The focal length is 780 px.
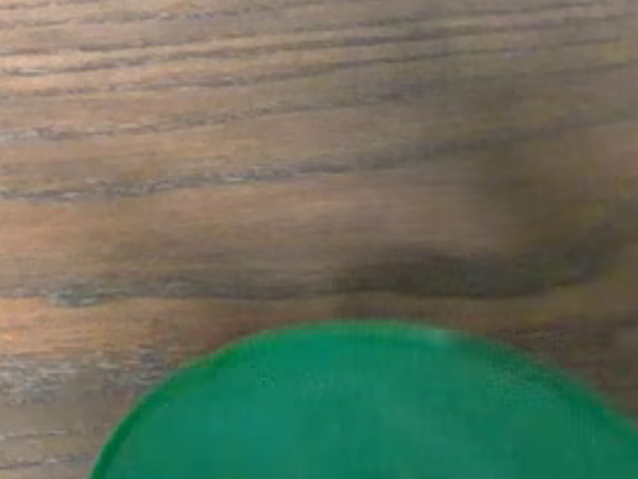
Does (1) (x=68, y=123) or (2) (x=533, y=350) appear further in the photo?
(1) (x=68, y=123)

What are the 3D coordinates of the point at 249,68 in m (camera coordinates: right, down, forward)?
(-0.017, -0.042, 0.199)

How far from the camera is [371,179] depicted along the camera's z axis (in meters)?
0.19

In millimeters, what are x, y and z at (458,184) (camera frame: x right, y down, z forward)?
(33, -13, 187)

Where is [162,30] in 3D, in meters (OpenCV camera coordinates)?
(-0.040, -0.053, 0.204)

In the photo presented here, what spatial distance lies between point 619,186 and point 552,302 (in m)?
0.03

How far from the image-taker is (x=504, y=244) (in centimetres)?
18.1

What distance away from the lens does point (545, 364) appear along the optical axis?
16.9cm

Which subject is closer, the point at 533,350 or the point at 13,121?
the point at 533,350

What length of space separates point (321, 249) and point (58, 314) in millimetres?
61

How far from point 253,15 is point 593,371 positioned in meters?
0.12

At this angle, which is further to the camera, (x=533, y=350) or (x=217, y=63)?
(x=217, y=63)

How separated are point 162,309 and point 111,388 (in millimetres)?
21

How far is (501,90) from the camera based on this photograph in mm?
197

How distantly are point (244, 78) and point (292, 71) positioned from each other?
0.01 m

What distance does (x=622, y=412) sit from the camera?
165mm

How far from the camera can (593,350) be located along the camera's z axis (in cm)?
17.1

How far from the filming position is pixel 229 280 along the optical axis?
0.584 ft

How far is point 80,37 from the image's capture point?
20.4cm

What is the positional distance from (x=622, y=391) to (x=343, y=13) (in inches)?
4.54

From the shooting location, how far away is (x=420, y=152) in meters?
0.19
